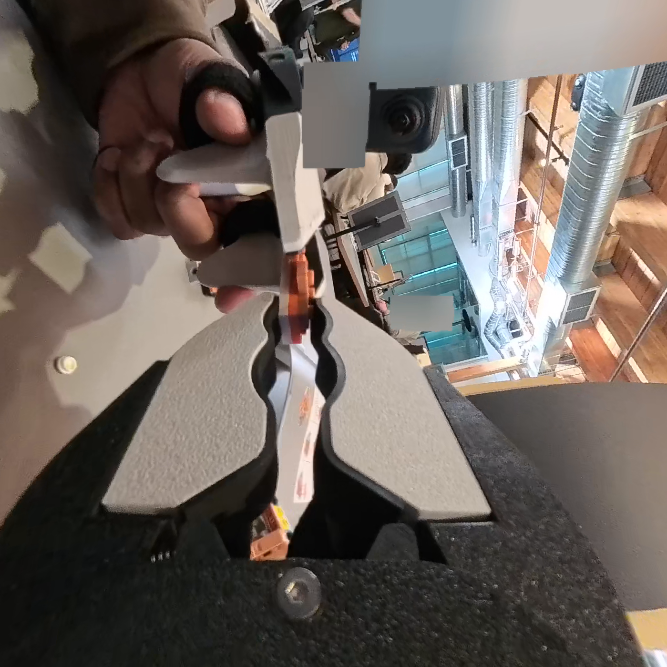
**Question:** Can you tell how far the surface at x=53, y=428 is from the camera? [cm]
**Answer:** 15.2 centimeters.

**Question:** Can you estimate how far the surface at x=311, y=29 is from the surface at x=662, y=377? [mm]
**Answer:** 5072 millimeters.

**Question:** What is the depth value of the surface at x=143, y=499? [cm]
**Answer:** 6.2 centimeters.

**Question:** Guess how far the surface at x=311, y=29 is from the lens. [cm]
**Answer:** 389.6 centimeters.

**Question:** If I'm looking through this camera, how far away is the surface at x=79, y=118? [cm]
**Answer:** 21.6 centimeters.

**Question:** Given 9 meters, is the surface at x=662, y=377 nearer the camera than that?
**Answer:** Yes.

